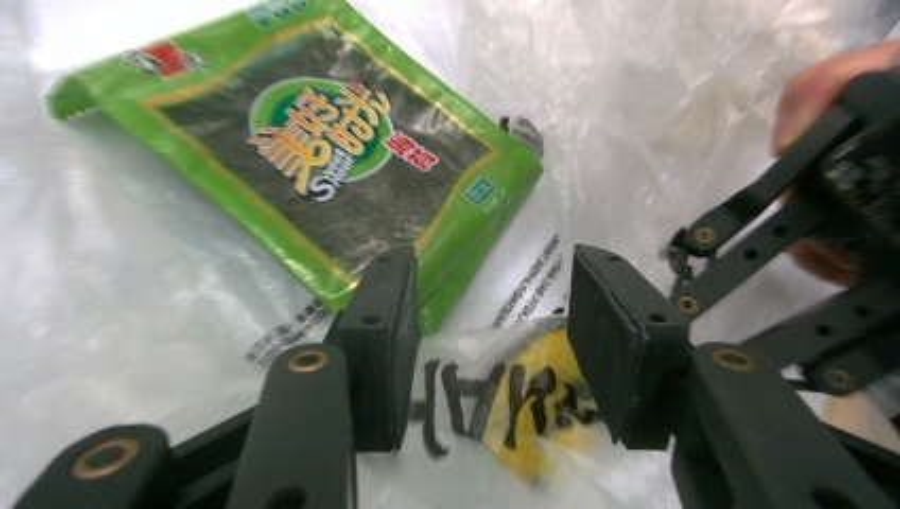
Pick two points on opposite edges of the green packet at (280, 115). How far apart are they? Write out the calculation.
Physical size ≈ 13.9 cm
Edges: (169, 38), (483, 256)
Apparent size = √((483 - 169)² + (256 - 38)²) = 382 px
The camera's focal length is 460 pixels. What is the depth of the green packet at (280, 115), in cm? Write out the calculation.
Distance = focal length × physical size / apparent size = 460 × 13.9 / 382 = 16.7 cm
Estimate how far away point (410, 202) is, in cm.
16.7
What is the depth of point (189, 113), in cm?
15.4
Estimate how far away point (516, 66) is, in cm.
24.8
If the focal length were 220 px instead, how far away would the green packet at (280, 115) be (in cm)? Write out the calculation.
Distance = focal length × physical size / apparent size = 220 × 13.9 / 382 = 8.0 cm
